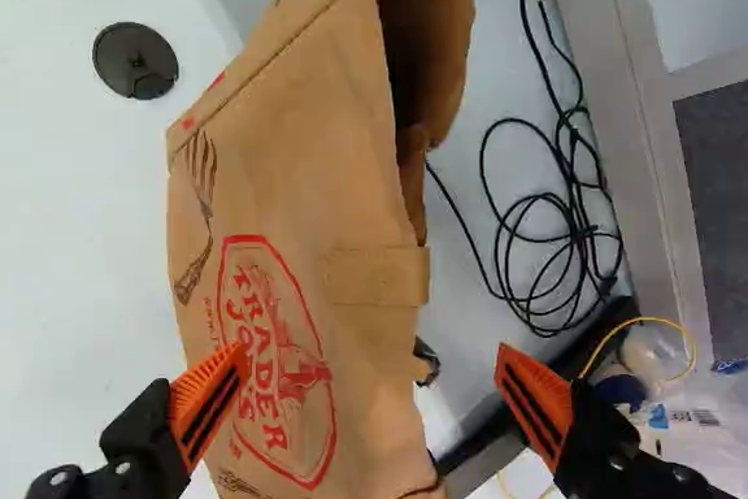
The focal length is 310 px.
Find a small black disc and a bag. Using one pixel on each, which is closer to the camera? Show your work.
Small black disc: at (134, 60), depth ≈ 30.0 cm
Bag: at (299, 252), depth ≈ 13.6 cm
Comparison: 13.6 < 30.0
Answer: bag
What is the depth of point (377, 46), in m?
0.082
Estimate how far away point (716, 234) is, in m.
0.516
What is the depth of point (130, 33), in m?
0.296
